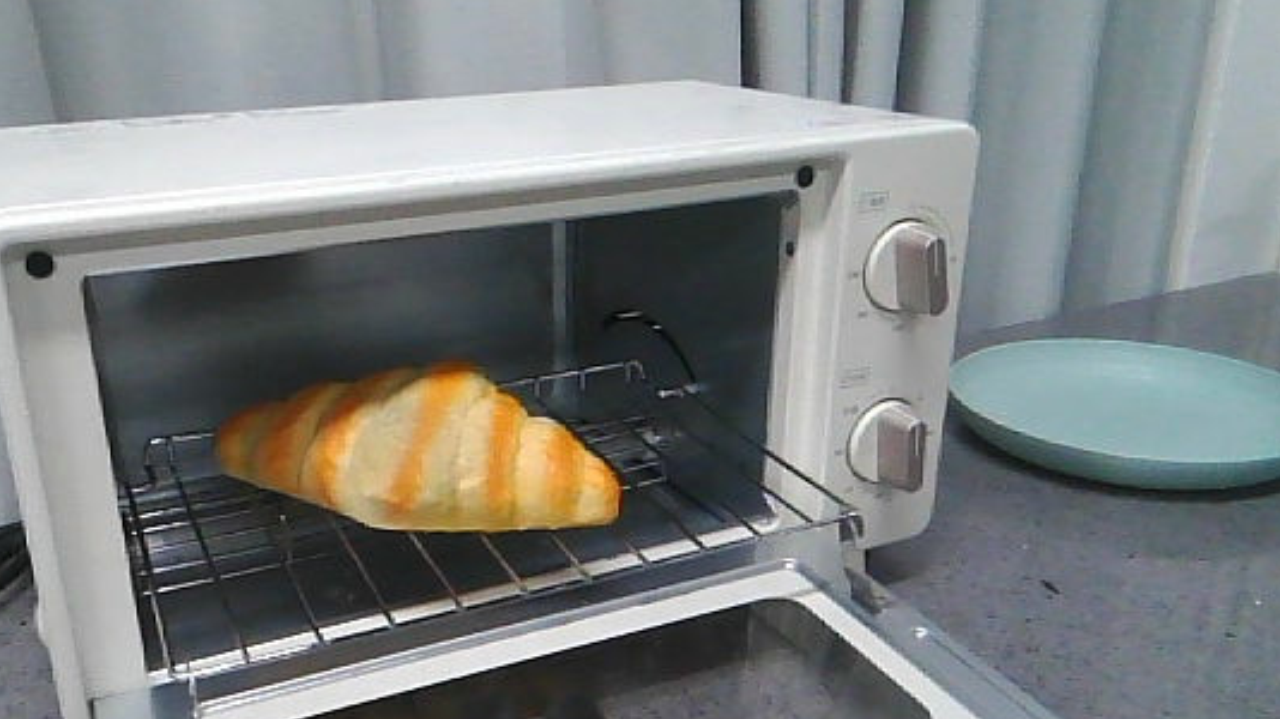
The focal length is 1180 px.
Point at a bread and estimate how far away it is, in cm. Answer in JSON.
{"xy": [427, 446], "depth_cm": 40.5}
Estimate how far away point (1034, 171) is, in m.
0.857
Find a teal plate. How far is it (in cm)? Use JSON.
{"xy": [1142, 415], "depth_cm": 69.1}
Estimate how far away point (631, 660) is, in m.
0.484
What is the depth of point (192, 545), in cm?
52.3
